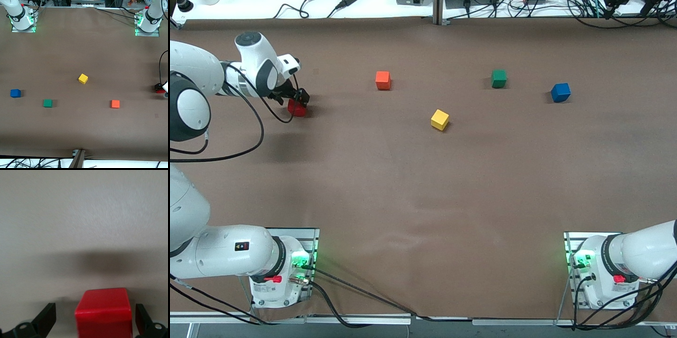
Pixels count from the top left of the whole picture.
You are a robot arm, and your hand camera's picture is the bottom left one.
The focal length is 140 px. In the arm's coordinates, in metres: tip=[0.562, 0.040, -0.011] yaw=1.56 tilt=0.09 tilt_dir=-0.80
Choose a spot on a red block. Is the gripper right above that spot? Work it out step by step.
Red block: pixel (105, 312)
Where the gripper would land: (96, 306)
Offset right in the picture ≈ 0.015 m
Offset up in the picture ≈ 0.022 m, ignoring height (the point only appears below the landing spot because of the viewpoint)
Picture right, in the arm's axes = (cos(yaw), sin(yaw)) = (cos(1.56), sin(1.56)) = (0.011, 1.000)
Picture up, in the arm's axes = (-sin(yaw), cos(yaw)) = (-1.000, 0.011)
Move = offset right × picture right + offset up × picture up = 0.015 × (0.011, 1.000) + 0.022 × (-1.000, 0.011) = (-0.022, 0.015) m
New position = tip + move = (0.562, 0.040) + (-0.022, 0.015) = (0.540, 0.055) m
Distance to move = √((-0.022)² + 0.015²) = 0.027 m
Lined up (within 0.02 m)? 0.027 ≥ 0.02, so no
